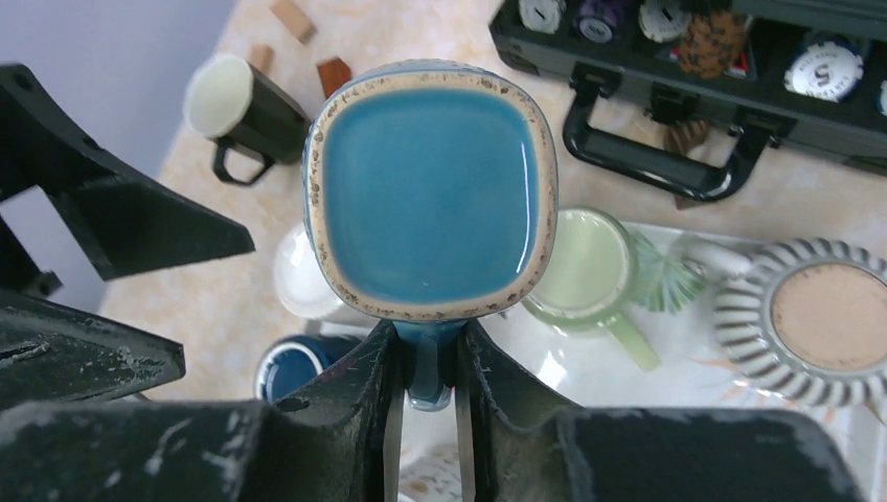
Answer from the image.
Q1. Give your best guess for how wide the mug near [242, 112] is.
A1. roughly 89mm

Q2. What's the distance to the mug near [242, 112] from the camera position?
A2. Close to 411mm.

